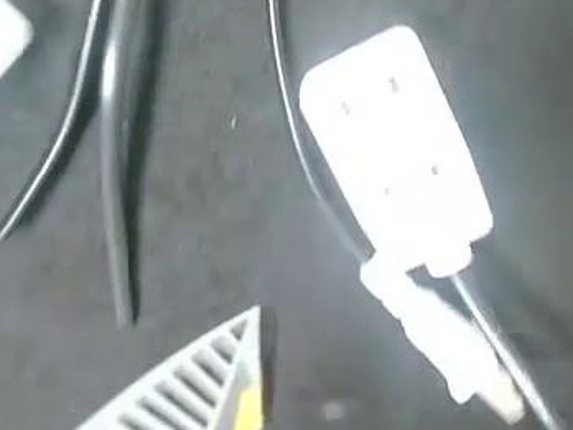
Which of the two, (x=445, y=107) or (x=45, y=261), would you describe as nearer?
(x=445, y=107)

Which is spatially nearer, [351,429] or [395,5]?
[395,5]

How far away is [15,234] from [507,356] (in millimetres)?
130

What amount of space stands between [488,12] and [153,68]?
0.078 metres

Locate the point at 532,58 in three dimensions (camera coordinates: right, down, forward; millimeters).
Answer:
(57, -36, 172)

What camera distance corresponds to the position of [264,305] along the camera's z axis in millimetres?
197

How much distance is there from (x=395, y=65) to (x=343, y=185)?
0.030m

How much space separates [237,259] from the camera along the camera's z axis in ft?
0.634

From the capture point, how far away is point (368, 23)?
0.561 feet

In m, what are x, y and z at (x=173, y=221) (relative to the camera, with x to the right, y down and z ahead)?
(-0.028, 0.002, 0.190)

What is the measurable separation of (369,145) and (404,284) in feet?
0.146

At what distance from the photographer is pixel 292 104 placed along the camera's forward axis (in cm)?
17.9

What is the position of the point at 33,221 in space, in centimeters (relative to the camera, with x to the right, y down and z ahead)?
(-6.3, 0.2, 19.2)

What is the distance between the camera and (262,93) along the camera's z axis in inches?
7.02

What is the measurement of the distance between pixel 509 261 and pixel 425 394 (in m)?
0.045

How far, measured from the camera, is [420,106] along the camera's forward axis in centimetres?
15.7

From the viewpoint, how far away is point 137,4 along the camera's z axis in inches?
6.82

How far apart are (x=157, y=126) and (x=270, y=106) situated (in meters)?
0.028

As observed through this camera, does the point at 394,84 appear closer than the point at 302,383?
Yes

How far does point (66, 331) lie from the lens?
20.3 centimetres

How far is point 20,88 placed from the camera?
181 mm
